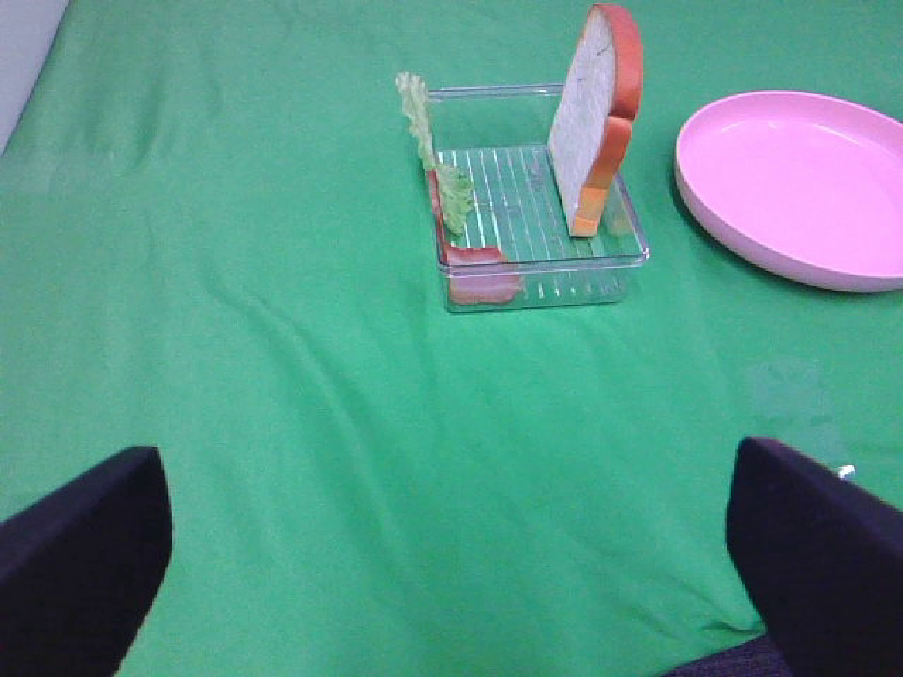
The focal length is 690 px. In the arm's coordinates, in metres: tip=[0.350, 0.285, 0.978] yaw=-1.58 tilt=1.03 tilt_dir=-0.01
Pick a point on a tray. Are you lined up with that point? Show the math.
Tray: pixel (522, 246)
Where the gripper would land, going straight down: below the picture
Gap right in the picture ~ 0.063 m
Gap up in the picture ~ 0.295 m
Picture right, in the arm's axes = (cos(yaw), sin(yaw)) = (cos(-1.58), sin(-1.58)) = (-0.009, -1.000)
Picture up, in the arm's axes = (-sin(yaw), cos(yaw)) = (1.000, -0.009)
Move = gap right * picture right + gap up * picture up = 0.063 * (-0.009, -1.000) + 0.295 * (1.000, -0.009) = (0.294, -0.066) m
Goal = tip + move = (0.350, 0.285) + (0.294, -0.066) = (0.644, 0.219) m
Distance to move = sqrt(0.294**2 + (-0.066)**2) = 0.301 m
Lined up (within 0.02 m)? 0.301 >= 0.02, so no
